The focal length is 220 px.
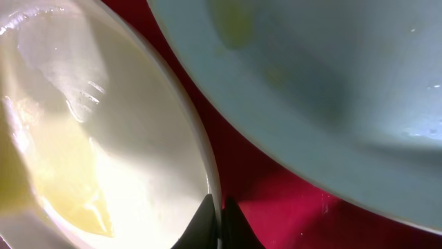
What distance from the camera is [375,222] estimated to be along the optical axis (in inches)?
3.27

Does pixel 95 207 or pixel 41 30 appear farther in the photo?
pixel 95 207

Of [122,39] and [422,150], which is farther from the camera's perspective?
[122,39]

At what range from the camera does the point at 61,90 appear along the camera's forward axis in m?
0.120

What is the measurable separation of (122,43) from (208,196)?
0.245 ft

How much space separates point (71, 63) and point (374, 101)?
0.434 ft

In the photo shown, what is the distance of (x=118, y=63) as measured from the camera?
0.332 ft

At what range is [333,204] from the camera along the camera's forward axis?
8.7cm

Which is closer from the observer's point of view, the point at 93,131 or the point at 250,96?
the point at 250,96

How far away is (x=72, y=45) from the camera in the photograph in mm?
107

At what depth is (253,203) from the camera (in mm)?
101

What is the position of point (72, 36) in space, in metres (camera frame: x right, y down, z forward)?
(-0.070, -0.041, 0.105)

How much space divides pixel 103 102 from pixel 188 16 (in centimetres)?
6.5

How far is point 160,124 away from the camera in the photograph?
10.3cm

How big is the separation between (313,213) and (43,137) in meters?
0.158

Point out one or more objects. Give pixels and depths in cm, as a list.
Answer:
- pale blue plate (311, 90): 7.8 cm
- cream plate (124, 138): 11.3 cm
- red tray (277, 193): 9.6 cm

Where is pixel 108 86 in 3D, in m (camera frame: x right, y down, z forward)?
(-0.053, -0.018, 0.107)

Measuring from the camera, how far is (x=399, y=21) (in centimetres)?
6.4
